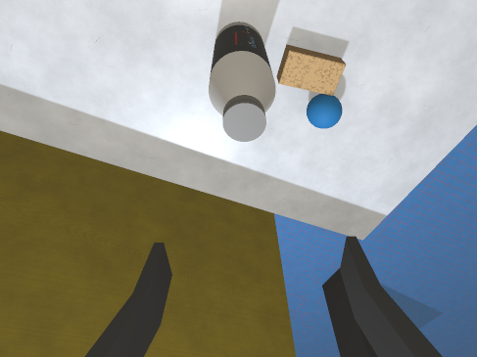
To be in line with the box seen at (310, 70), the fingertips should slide 2.7 inches to the right.
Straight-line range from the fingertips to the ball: 10.5 inches.
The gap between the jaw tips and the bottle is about 5.5 inches.
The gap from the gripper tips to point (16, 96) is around 15.5 inches.
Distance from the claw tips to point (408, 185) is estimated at 17.2 inches.
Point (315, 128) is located 12.5 inches from the end effector's fingertips.
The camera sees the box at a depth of 13.8 inches.
